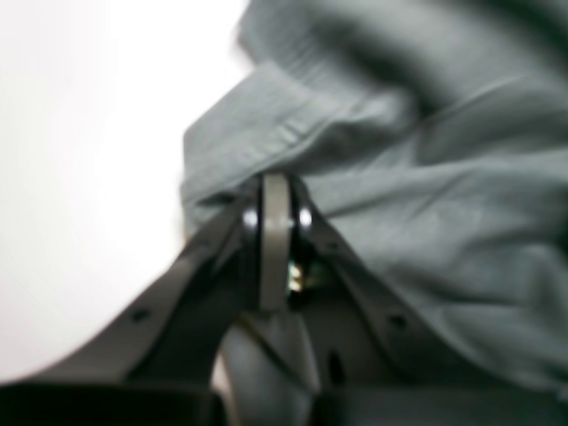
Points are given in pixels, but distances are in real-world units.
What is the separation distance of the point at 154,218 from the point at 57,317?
3.00 inches

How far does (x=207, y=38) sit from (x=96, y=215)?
0.339 feet

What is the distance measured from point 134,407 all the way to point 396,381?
0.042 m

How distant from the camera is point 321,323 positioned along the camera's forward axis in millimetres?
87

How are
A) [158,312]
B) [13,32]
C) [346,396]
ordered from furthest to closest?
1. [13,32]
2. [158,312]
3. [346,396]

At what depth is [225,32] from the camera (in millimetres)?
151

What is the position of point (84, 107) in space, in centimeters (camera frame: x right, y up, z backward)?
(-9.8, 5.2, -15.4)

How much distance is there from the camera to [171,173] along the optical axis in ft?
0.517

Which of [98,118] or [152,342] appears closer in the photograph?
[152,342]

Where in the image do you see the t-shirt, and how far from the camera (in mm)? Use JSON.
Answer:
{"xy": [445, 207], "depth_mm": 145}

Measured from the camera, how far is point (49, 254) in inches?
6.30

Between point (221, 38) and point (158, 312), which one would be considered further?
point (221, 38)

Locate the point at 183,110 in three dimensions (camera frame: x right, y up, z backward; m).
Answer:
(-0.049, 0.050, -0.155)

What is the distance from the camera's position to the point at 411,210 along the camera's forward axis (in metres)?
0.144

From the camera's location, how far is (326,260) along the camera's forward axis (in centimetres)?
8.2

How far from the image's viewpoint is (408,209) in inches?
5.67

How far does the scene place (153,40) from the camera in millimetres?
152

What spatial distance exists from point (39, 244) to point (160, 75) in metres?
0.106
